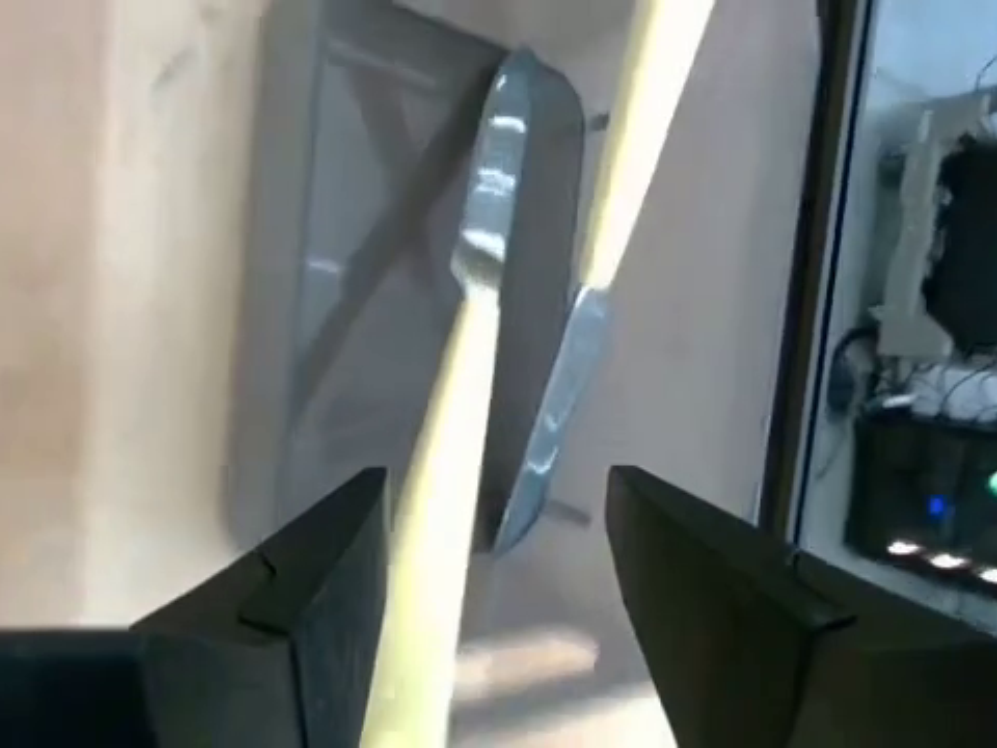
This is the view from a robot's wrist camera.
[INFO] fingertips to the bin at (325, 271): 110mm.
